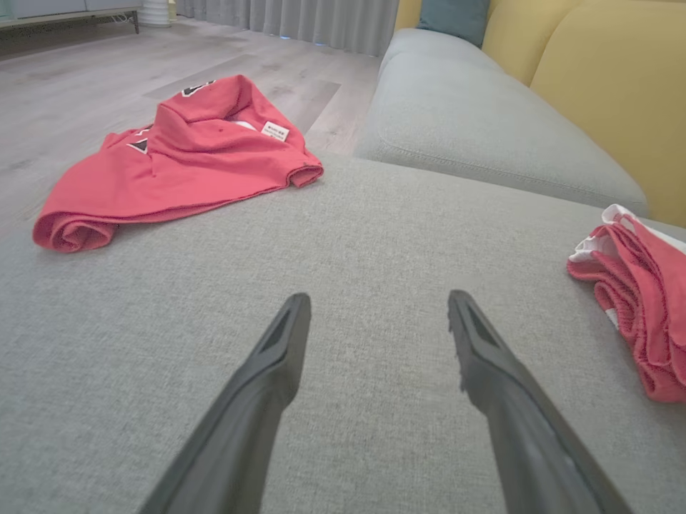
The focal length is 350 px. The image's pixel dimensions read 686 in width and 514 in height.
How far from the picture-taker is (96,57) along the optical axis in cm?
195.9

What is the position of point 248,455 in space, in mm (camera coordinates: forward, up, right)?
(63, -36, -17)

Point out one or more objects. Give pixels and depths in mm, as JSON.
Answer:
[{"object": "yellow backrest", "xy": [670, 106], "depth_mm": 640}]

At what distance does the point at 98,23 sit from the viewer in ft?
8.771

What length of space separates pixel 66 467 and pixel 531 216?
0.398 m

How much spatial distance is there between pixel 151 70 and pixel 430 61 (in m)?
1.514

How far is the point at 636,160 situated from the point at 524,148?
32.0cm

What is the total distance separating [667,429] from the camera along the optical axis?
0.175 metres

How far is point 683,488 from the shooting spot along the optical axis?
0.152m

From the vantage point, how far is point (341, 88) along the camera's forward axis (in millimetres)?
2189

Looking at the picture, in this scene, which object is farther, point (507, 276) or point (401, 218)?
point (401, 218)

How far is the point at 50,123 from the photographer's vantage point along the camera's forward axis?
1.265 meters

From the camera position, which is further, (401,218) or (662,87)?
(662,87)

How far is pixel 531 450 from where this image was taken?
0.181 ft

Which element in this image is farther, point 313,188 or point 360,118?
point 360,118

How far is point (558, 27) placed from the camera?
124.9cm

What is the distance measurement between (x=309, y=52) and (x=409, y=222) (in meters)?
3.198

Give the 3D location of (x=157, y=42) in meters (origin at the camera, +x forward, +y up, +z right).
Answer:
(2.440, 1.427, -1.227)
